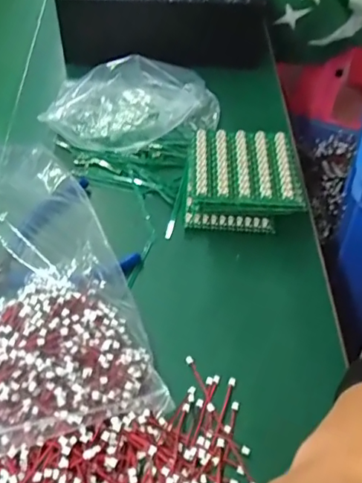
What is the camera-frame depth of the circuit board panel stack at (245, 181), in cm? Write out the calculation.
Edges: (185, 197), (306, 197)
Actual size across the line of sight ≈ 10.8 cm
Apparent size = 306 - 185 = 121 px
Focal length ≈ 520 px
Depth = focal length × actual size / apparent size = 520 × 10.8 / 121 = 46.4 cm
